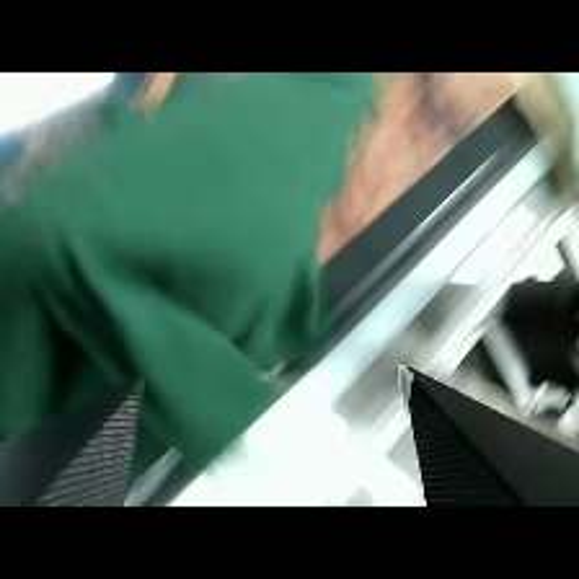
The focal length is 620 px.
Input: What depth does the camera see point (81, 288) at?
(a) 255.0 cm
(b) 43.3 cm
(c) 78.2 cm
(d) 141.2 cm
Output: b
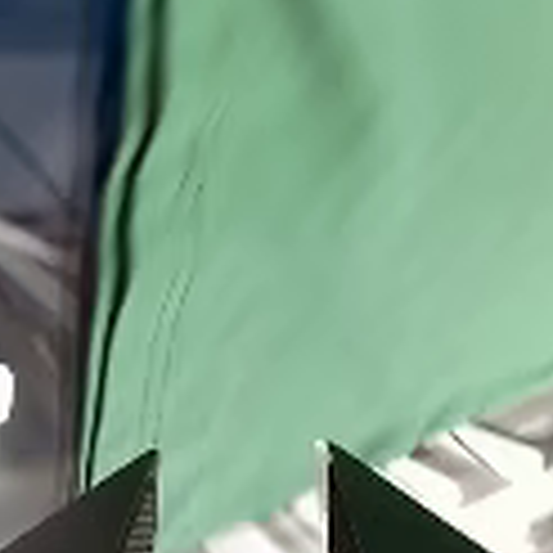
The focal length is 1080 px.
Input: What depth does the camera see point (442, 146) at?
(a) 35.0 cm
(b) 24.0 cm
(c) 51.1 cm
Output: a
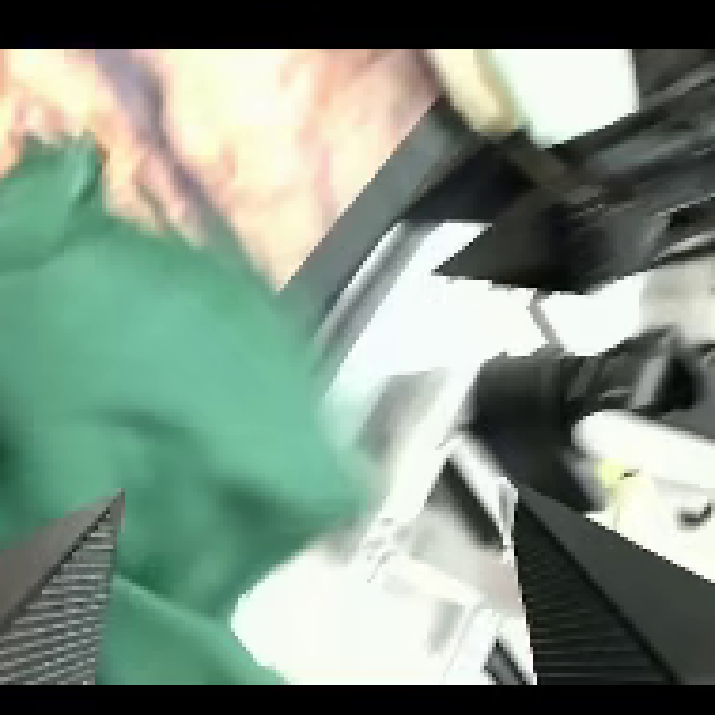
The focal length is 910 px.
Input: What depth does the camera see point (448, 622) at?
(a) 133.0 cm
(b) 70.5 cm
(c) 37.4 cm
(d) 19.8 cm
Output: b
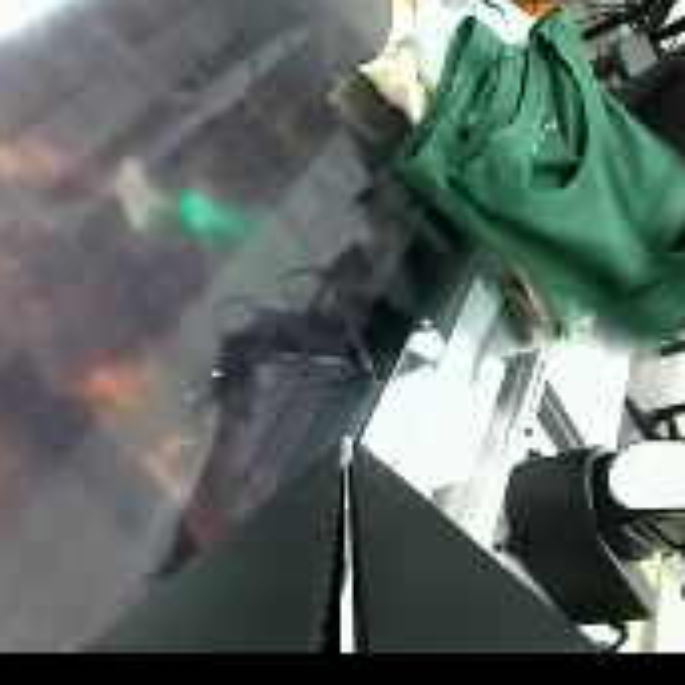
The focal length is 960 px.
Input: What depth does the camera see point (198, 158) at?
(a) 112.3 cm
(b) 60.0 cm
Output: b
